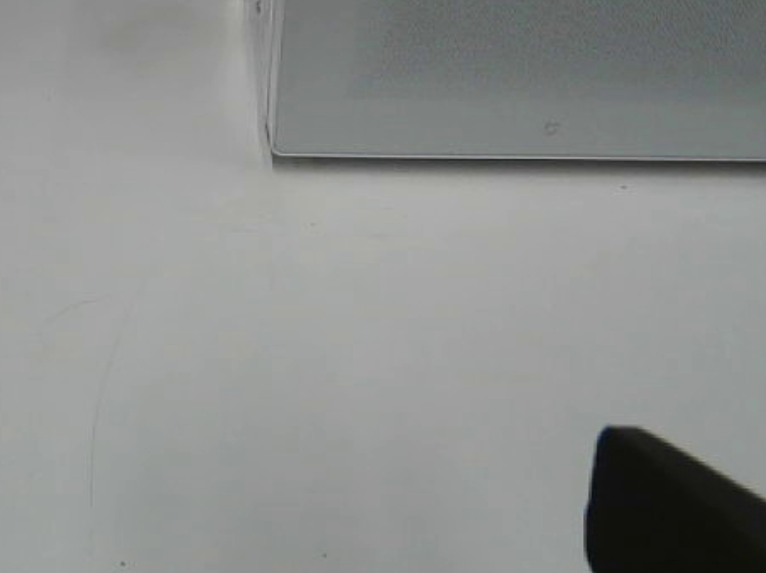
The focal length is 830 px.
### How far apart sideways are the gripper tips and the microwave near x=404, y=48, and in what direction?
right 0.083 metres

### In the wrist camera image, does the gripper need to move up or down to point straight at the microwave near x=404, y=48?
up

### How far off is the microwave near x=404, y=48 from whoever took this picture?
roughly 0.478 metres

